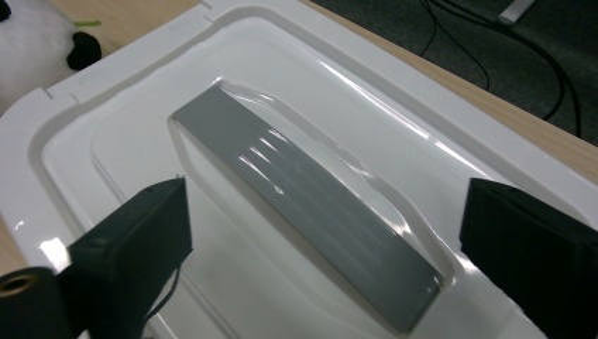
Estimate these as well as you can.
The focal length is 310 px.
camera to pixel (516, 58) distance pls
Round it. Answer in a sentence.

It's about 124 centimetres away.

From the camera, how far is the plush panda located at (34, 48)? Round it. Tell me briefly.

Roughly 23 centimetres.

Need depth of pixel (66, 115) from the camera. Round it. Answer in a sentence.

The depth is 24 centimetres.

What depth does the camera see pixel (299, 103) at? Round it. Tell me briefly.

Approximately 26 centimetres.

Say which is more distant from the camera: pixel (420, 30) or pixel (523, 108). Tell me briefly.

Pixel (420, 30).

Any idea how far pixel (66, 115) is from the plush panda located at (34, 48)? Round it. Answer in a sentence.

My estimate is 5 centimetres.

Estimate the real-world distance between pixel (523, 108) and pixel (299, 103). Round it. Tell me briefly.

Approximately 122 centimetres.

